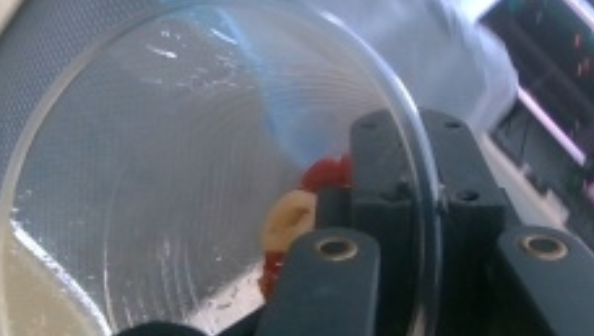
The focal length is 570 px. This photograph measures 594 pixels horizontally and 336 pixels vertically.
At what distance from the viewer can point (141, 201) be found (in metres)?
0.155

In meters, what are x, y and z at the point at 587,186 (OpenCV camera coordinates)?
(0.892, 0.058, 1.671)

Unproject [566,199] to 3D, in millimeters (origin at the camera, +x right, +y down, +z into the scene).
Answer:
(848, 100, 1722)

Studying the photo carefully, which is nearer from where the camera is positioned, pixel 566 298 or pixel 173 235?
pixel 566 298

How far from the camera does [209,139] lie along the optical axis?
0.153 m

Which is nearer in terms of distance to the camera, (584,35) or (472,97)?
(472,97)

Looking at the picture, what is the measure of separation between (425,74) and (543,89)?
5.425 ft

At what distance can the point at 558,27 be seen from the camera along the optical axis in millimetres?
1621

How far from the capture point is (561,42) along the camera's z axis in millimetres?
1629

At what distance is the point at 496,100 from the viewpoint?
23.2cm

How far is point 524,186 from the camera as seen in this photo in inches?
58.59

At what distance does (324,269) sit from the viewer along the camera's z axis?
0.068 m

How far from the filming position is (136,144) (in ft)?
0.495

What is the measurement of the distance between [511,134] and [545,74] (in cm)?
23.3

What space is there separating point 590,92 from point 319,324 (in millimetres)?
1820

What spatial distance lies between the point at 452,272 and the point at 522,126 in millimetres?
1859

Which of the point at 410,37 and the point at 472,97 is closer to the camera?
the point at 410,37
